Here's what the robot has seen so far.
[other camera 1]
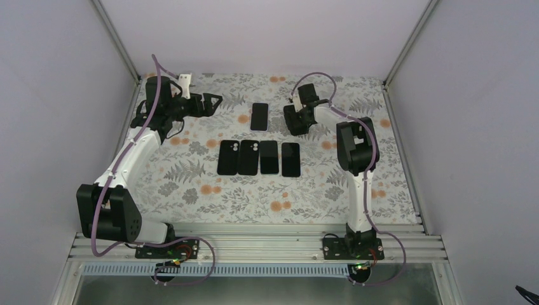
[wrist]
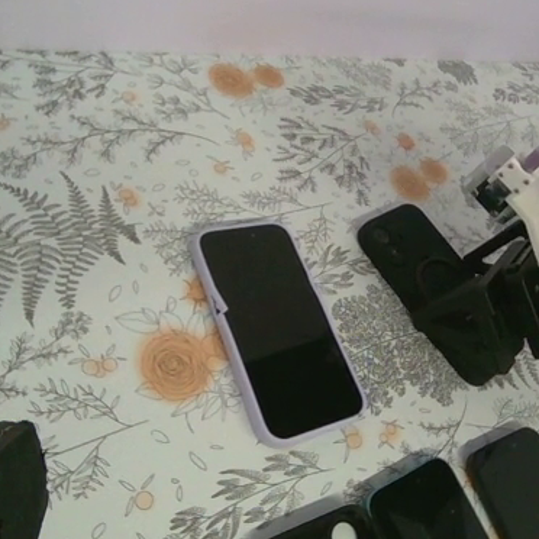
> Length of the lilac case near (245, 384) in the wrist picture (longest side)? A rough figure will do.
approximately 6 in
